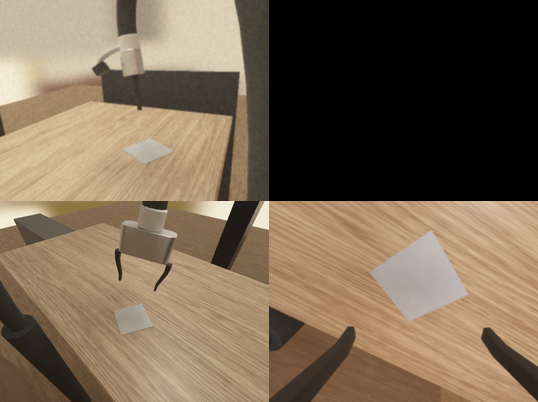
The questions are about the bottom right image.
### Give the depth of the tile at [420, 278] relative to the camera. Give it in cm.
~23.7 cm

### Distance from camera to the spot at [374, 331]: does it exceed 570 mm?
no

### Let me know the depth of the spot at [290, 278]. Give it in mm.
~276 mm

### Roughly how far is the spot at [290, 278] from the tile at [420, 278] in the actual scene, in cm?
~21.3 cm

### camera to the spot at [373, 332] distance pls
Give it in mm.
~313 mm

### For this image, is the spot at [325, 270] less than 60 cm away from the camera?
yes

